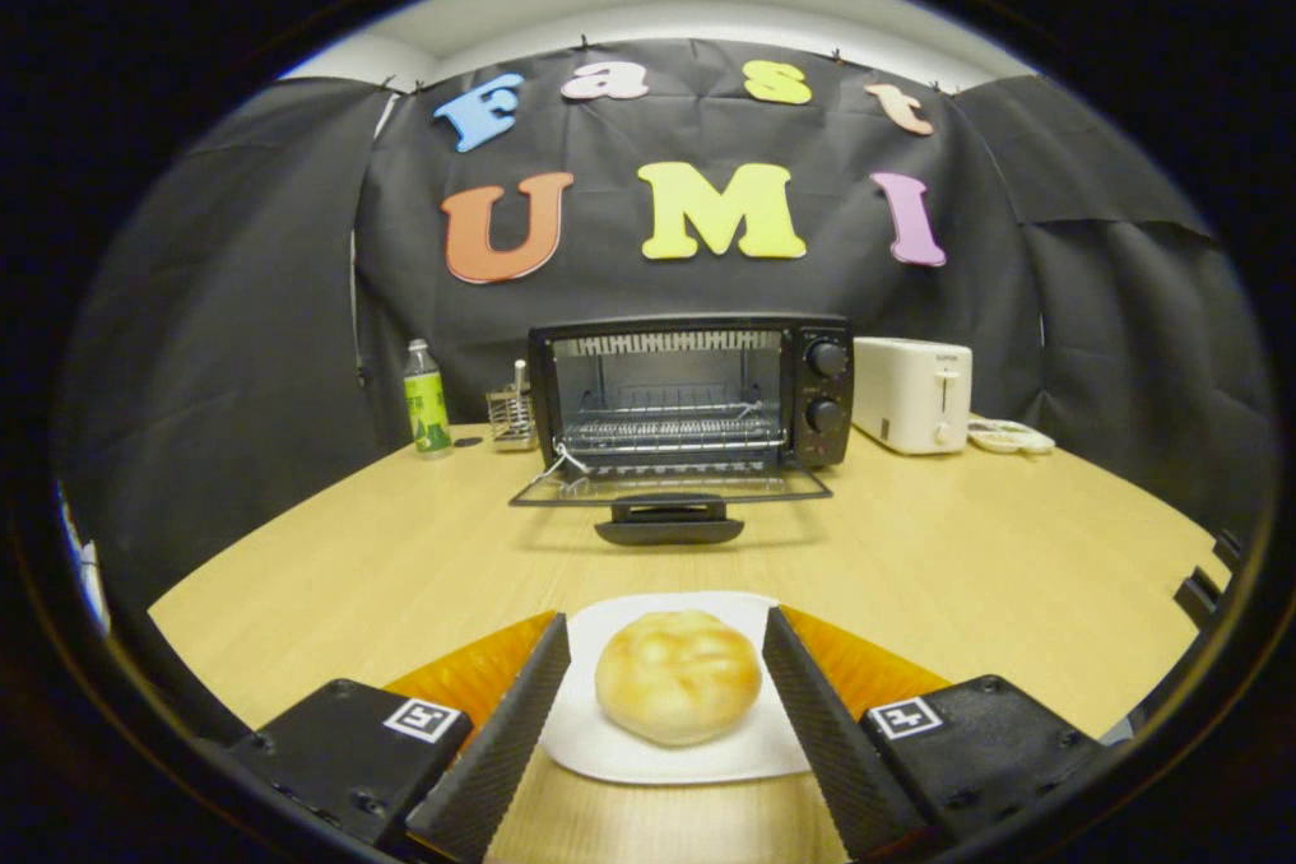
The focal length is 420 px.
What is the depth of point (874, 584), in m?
0.248
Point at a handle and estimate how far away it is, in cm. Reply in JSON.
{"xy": [669, 520], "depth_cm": 30.7}
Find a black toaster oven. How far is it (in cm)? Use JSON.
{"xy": [691, 393], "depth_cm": 64.1}
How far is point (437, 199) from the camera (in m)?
0.678
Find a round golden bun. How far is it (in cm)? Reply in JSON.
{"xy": [678, 674], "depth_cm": 13.2}
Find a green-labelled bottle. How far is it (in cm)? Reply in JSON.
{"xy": [427, 398], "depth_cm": 54.7}
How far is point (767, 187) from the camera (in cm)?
70.2
